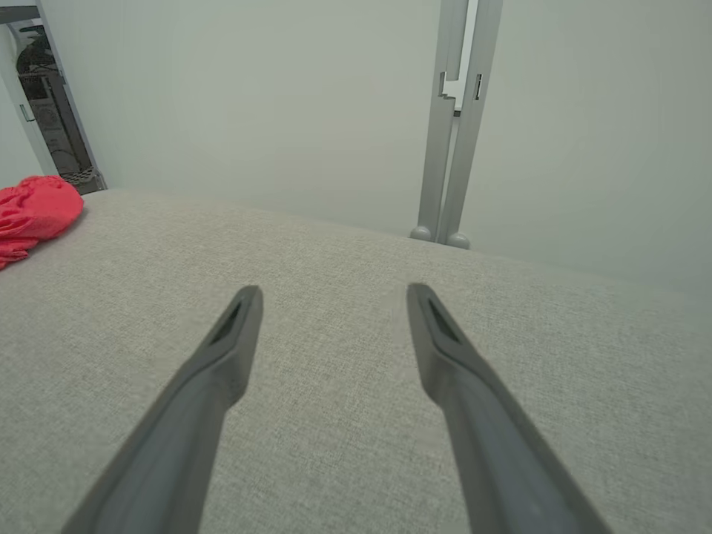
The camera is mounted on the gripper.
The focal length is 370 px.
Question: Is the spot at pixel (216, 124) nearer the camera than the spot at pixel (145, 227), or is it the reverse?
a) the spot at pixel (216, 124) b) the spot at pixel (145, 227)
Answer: b

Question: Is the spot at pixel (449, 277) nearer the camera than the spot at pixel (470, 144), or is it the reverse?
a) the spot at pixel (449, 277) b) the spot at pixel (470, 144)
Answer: a

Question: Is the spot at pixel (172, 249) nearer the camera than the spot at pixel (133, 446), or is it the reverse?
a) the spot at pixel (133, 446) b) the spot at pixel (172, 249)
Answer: a

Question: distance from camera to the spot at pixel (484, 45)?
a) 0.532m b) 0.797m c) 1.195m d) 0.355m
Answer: a

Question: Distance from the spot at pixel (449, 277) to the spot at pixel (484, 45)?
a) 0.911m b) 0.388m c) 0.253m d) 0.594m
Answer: b

